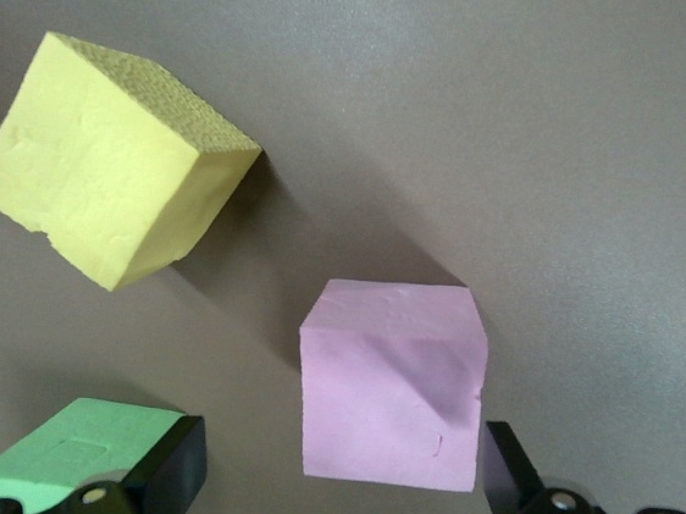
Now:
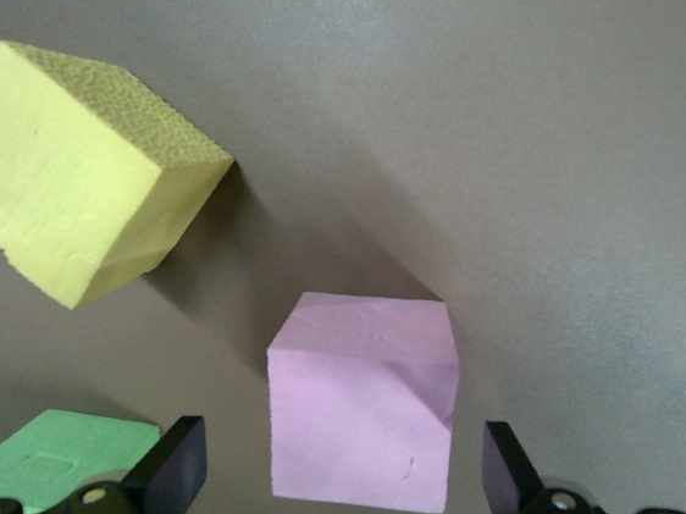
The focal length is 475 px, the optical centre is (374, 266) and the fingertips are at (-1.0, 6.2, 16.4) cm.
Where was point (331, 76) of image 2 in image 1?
[357, 66]
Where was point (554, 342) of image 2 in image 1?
[578, 326]
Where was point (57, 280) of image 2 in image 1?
[97, 262]
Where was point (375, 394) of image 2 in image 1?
[405, 372]
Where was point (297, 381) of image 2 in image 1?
[328, 359]
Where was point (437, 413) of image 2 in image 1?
[466, 391]
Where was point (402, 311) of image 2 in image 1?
[427, 295]
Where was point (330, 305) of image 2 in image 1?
[356, 290]
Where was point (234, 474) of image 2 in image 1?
[261, 457]
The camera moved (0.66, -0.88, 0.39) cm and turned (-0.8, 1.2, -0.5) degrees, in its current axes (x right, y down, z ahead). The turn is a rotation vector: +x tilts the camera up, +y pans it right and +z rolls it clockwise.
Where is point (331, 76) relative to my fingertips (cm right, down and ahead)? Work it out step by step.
In image 1: (357, 66)
Lens distortion: small
With the camera's turn undone = (357, 66) rotated by (0.8, -1.2, 0.5) degrees = (349, 58)
Parallax in x = 349 - 331 = 18 px
Pixels from centre = 349 - 374 = -25 px
Depth = (focal length × move right - pixels from centre × move ahead) / parallax = (475 × 0.66 - (-25) × 0.39) / 18 = (313.5 - (-9.75)) / 18 = 323.25 / 18 = 18.0 cm
Right of the camera = (x - centre x) × depth / focal length = (331 - 374) × 18.0 / 475 = -1.6 cm
Down from the camera = (y - centre y) × depth / focal length = (76 - 266) × 18.0 / 475 = -7.2 cm
From the fingertips = (right, down, depth) - fingertips = (-1.6, -7.2, 18.0) - (-1.0, 6.2, 16.4) = (-0.6, -13.4, 1.6) cm
Would the fingertips close on that exact spot? no
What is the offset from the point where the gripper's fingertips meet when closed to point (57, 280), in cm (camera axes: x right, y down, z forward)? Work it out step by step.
In image 1: (97, 262)
Lens distortion: small
With the camera's turn undone = (97, 262) rotated by (0.8, -1.2, 0.5) degrees = (84, 253)
Parallax in x = 84 - 57 = 27 px
Pixels from centre = 84 - 374 = -290 px
Depth = (focal length × move right - pixels from centre × move ahead) / parallax = (475 × 0.66 - (-290) × 0.39) / 27 = (313.5 - (-113.1)) / 27 = 426.6 / 27 = 15.8 cm
Right of the camera ≈ -10.7 cm
Down from the camera ≈ 0.5 cm
From the fingertips = (right, down, depth) - fingertips = (-10.7, 0.5, 15.8) - (-1.0, 6.2, 16.4) = (-9.7, -5.7, -0.6) cm
Would the fingertips close on that exact spot? no
